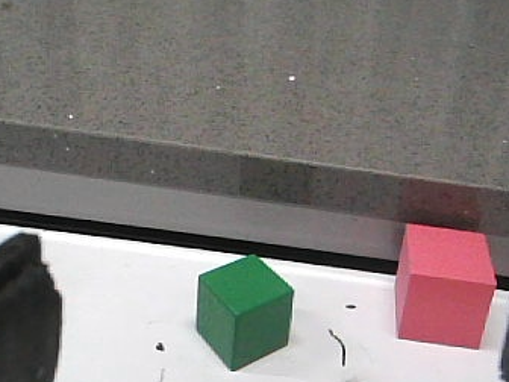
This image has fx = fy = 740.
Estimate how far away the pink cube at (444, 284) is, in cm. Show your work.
Real span ≈ 8.2 cm
Endpoints: (437, 342), (452, 229)
Span in pixels = √((452 - 437)² + (342 - 229)²) = 114 px
Depth = focal length · real span / span in pixels = 740 · 8.2 / 114 = 53.2 cm
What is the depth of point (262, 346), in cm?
50.8
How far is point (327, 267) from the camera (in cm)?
60.7
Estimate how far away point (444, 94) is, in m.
0.70
